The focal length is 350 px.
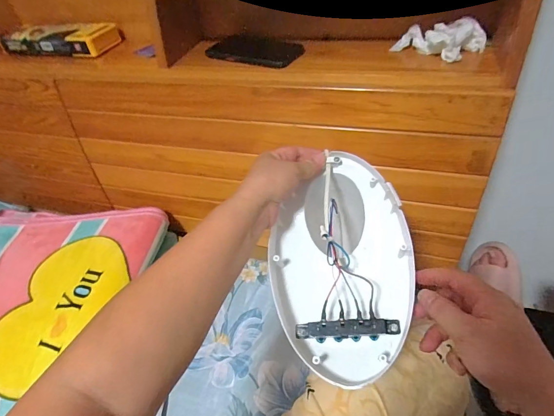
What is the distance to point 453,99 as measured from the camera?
45.4 centimetres

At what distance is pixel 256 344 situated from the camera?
0.656 meters

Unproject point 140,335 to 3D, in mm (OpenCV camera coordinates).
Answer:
(-99, 92, 252)

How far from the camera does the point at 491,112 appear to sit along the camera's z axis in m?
0.444

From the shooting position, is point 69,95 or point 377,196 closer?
point 377,196

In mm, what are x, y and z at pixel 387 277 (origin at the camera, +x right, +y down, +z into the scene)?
(117, 73, 371)

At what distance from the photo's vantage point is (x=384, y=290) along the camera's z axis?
0.367 metres

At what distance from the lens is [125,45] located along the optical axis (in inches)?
28.41

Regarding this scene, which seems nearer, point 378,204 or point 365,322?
point 365,322

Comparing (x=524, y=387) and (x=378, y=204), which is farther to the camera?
(x=378, y=204)

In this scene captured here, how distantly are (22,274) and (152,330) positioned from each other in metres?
0.531

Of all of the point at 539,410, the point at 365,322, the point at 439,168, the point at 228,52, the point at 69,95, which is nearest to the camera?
the point at 539,410

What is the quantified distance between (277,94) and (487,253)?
52.6 centimetres

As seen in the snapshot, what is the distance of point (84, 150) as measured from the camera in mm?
724

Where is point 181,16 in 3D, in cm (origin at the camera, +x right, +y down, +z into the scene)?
(-16.4, -32.9, 60.1)

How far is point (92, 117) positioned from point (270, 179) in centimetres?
51.9

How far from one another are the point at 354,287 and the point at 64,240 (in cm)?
59.8

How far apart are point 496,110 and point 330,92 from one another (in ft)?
0.697

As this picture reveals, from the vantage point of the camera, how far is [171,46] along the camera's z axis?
0.588 metres

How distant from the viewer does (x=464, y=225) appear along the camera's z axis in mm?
547

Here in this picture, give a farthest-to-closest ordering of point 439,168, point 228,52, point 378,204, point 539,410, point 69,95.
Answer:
point 69,95 → point 228,52 → point 439,168 → point 378,204 → point 539,410

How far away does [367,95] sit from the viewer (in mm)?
493

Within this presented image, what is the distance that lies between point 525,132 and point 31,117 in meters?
0.980
